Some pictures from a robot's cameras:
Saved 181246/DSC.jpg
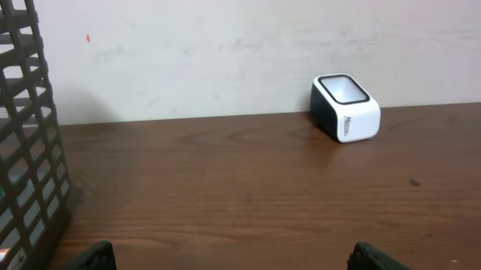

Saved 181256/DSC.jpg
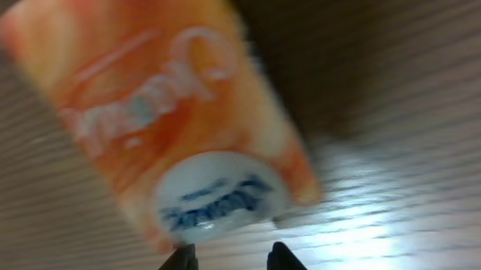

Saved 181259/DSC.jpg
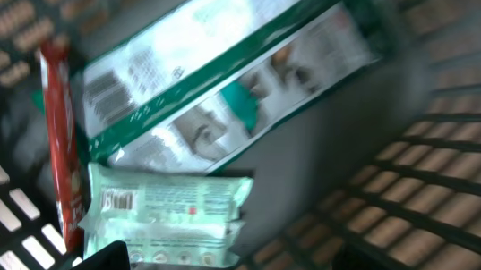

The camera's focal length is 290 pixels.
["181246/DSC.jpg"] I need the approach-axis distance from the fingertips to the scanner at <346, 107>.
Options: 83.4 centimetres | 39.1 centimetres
39.1 centimetres
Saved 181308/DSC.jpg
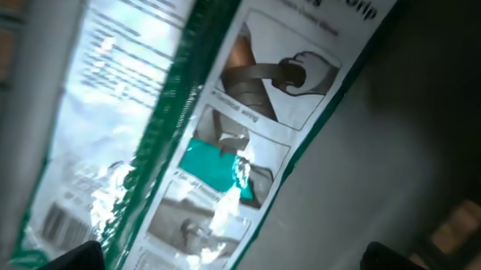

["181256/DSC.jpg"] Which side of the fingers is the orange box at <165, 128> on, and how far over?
Left by 1.5 centimetres
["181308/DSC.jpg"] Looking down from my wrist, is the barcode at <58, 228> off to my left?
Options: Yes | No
Yes
